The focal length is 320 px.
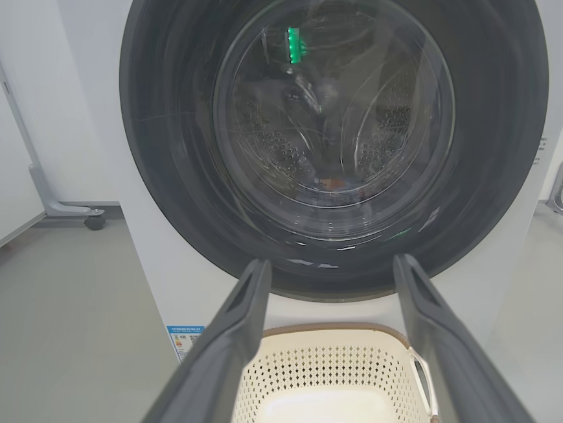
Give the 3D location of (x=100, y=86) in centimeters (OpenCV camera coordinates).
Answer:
(-20.5, -14.2, 38.4)

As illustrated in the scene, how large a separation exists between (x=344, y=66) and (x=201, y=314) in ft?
1.399

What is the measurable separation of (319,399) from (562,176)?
1.076 meters

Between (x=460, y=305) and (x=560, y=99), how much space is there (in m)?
0.323

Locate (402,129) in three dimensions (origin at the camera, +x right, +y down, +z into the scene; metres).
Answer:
(0.152, -0.103, 0.384)

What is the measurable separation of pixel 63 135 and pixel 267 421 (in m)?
0.927

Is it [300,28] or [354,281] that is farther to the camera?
[354,281]

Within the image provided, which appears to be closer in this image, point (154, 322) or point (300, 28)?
point (300, 28)

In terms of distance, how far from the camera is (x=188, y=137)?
39.3 cm

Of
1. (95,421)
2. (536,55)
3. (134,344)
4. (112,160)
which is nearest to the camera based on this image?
(536,55)

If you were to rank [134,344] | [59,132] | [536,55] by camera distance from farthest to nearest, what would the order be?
[59,132]
[134,344]
[536,55]

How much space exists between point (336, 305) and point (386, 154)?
0.813 ft

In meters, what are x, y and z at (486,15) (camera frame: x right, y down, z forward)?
(0.195, -0.188, 0.274)

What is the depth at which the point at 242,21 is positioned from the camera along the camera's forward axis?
1.104 ft

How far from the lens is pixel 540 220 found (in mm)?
1015

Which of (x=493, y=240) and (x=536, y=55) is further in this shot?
(x=493, y=240)

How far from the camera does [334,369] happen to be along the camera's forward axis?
0.533 m

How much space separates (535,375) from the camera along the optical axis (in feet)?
1.724

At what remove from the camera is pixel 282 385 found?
537 mm

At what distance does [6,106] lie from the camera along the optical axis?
89.8 centimetres

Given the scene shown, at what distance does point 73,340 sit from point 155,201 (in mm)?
492

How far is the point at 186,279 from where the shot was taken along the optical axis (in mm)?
502

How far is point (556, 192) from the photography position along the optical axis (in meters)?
0.977
